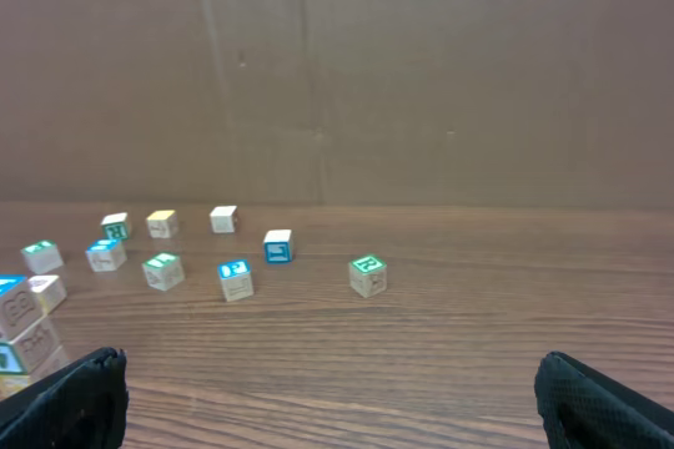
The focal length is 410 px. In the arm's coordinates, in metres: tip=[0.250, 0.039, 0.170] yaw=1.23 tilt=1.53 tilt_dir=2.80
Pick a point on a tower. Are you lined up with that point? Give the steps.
Tower: pixel (1, 327)
Going straight down, the gripper lands: below the picture
Gap right in the picture ≈ -0.232 m
Gap up in the picture ≈ 0.135 m
Picture right, in the arm's axes = (cos(yaw), sin(yaw)) = (cos(1.23), sin(1.23)) = (0.334, 0.942)
Picture up, in the arm's axes = (-sin(yaw), cos(yaw)) = (-0.942, 0.334)
Move = gap right × picture right + gap up × picture up = -0.232 × (0.334, 0.942) + 0.135 × (-0.942, 0.334) = (-0.205, -0.173) m
Goal = tip + move = (0.250, 0.039) + (-0.205, -0.173) = (0.045, -0.134) m
Length of the move = √((-0.205)² + (-0.173)²) = 0.268 m
Lined up (within 0.02 m)? 0.268 ≥ 0.02, so no
